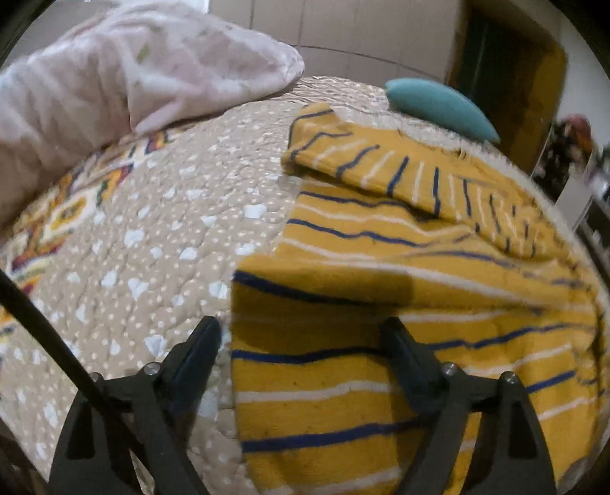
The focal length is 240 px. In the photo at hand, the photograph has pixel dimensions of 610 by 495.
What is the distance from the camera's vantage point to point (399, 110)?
2.213 ft

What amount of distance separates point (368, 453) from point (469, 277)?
0.099 m

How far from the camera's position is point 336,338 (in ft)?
0.334

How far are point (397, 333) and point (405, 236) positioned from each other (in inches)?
3.36

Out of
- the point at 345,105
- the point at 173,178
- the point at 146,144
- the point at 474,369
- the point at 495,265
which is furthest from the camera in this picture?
the point at 345,105

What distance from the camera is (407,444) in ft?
0.213

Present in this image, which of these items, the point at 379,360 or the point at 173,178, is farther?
the point at 173,178

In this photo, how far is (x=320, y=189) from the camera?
199 millimetres

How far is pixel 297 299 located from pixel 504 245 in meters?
0.198

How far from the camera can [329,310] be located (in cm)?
10.4

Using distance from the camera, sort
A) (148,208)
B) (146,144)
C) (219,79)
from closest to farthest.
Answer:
(148,208) < (146,144) < (219,79)

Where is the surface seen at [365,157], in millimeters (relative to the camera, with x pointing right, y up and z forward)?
(62, 92, 223)

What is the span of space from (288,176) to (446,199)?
15.5cm

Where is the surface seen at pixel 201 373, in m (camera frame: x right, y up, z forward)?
(-0.041, -0.050, 0.079)

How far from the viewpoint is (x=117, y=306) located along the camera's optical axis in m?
0.103

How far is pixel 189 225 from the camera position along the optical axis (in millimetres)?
158

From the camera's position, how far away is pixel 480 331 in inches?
4.30

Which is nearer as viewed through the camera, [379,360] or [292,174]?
[379,360]

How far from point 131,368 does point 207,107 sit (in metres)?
0.439

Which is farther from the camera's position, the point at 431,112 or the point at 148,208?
the point at 431,112

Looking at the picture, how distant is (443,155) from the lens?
341mm

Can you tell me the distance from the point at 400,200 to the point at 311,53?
2049mm

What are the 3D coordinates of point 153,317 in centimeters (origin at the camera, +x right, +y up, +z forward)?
(-8.2, -3.7, 10.5)
